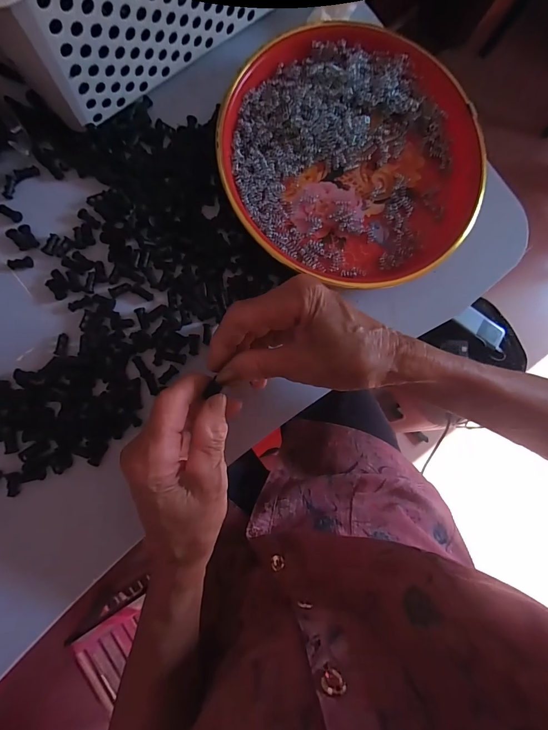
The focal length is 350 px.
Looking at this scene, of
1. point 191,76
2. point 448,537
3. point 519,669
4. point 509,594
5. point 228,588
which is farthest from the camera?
point 448,537

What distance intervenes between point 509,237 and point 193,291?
11.46 inches

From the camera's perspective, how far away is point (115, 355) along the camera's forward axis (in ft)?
0.883

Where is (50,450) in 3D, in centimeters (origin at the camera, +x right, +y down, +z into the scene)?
(-16.4, 6.3, 25.5)

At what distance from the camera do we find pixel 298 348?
0.215 metres

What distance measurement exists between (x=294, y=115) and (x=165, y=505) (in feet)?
1.013

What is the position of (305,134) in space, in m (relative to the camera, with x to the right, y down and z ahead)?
(0.026, -0.191, 0.288)

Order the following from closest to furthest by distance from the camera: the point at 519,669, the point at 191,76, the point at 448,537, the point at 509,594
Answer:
the point at 519,669 < the point at 509,594 < the point at 191,76 < the point at 448,537

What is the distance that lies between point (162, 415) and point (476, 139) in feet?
1.103

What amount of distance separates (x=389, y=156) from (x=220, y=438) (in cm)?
28.1

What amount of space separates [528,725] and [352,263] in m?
0.292

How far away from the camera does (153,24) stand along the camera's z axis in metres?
0.239

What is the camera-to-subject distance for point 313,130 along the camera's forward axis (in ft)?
0.945

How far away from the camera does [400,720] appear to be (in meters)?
0.171

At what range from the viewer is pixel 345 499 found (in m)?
0.426

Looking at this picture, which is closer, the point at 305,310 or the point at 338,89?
the point at 305,310

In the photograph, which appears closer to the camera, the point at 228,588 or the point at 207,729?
the point at 207,729

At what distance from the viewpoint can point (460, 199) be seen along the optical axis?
0.303 m

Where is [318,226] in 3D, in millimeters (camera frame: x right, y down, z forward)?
(38, -118, 295)

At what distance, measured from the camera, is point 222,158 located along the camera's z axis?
26.7 centimetres

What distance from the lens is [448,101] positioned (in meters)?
0.301

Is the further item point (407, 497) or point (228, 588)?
point (407, 497)
